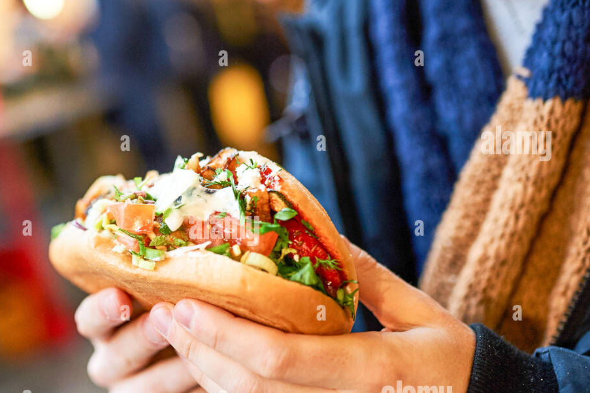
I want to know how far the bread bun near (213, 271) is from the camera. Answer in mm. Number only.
353

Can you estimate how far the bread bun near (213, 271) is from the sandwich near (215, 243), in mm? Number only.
25

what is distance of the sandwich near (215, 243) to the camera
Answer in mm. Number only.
374

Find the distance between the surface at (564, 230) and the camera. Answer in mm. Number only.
417

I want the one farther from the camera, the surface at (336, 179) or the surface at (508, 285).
surface at (336, 179)

